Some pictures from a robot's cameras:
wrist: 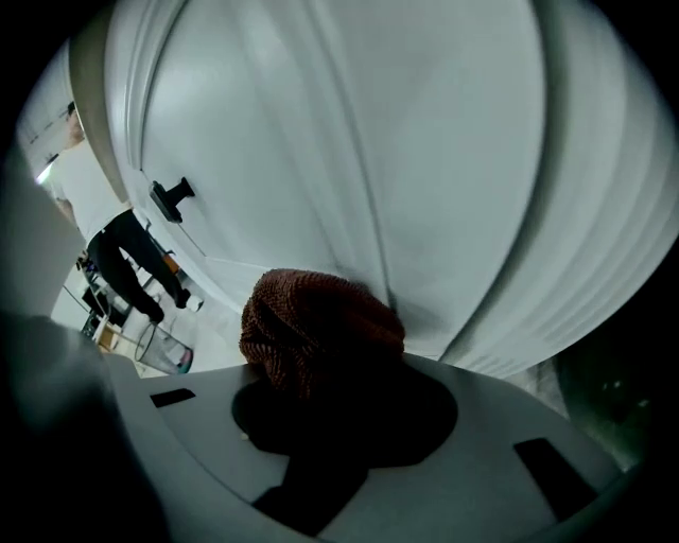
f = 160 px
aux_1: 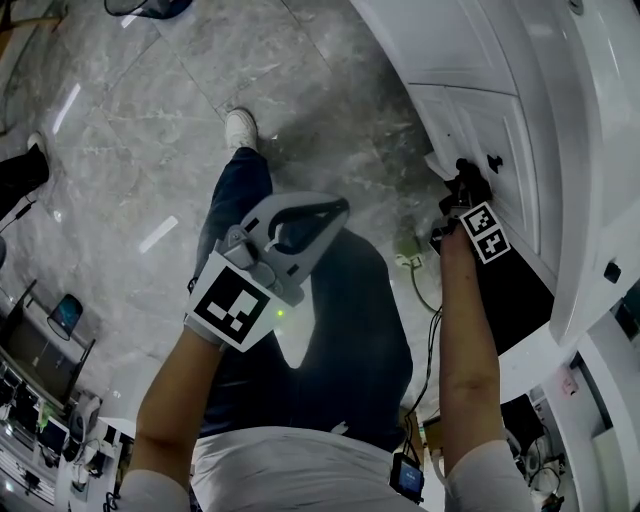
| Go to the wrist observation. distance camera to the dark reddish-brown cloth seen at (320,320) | 7.9 cm |
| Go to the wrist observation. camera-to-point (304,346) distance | 7.4 cm |
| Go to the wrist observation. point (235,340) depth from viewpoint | 68.4 cm |
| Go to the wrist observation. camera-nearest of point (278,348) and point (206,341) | point (278,348) |
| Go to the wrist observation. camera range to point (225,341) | 68.7 cm |
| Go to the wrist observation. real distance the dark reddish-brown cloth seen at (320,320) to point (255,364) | 4.3 cm |
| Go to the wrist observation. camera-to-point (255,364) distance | 7.3 cm |
